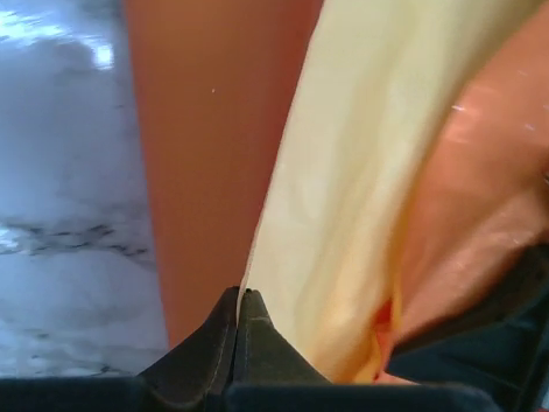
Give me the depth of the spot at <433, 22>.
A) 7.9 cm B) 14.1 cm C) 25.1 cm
C
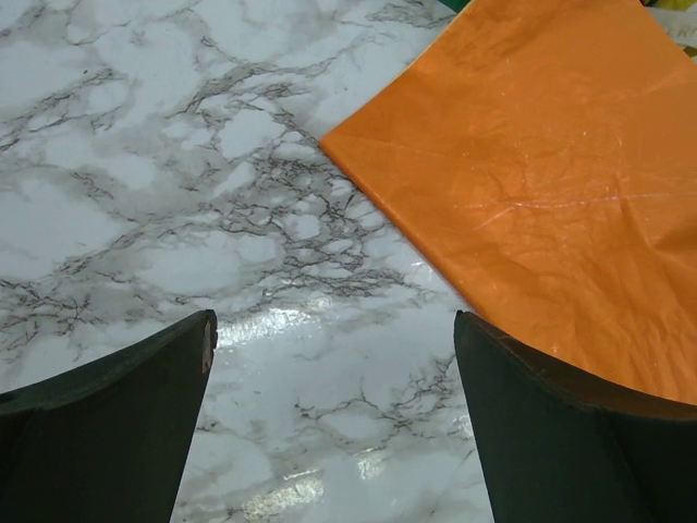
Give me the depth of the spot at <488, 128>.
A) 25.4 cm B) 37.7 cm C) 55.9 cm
B
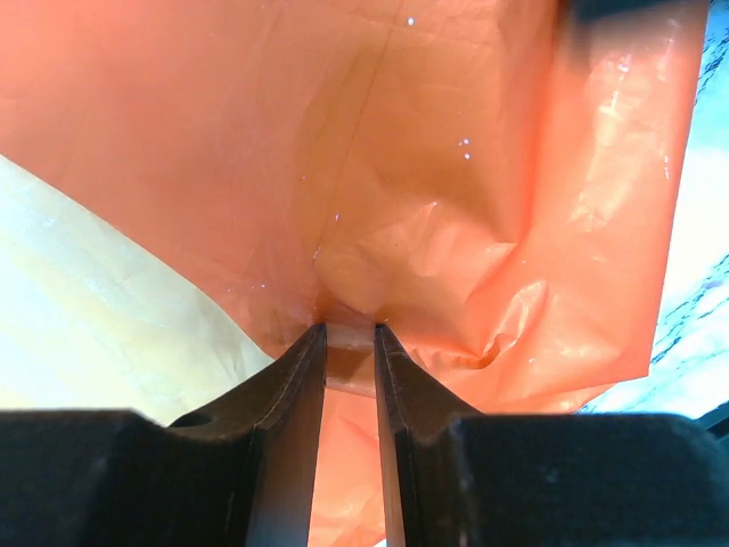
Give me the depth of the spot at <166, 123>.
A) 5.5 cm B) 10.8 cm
B
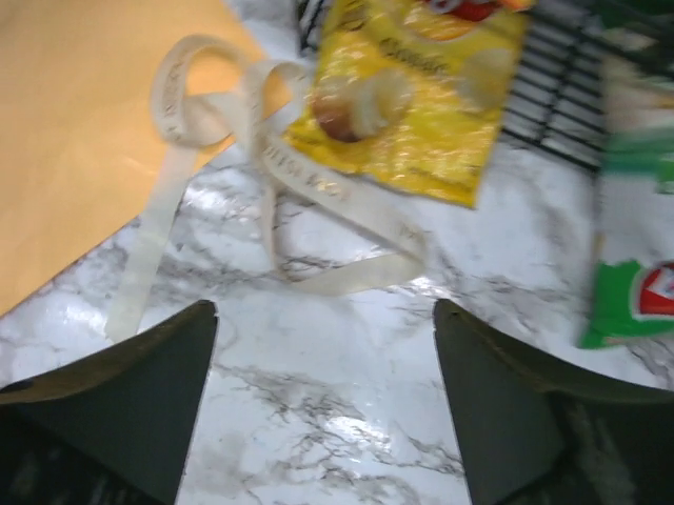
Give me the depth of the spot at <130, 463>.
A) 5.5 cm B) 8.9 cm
B
